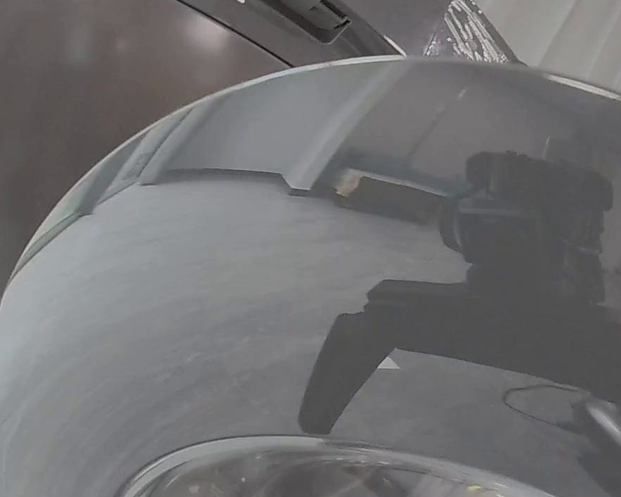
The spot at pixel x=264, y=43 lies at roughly 17.9 cm from the camera.
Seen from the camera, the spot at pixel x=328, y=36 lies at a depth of 18.7 cm.
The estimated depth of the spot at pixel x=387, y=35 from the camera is 18.8 cm.
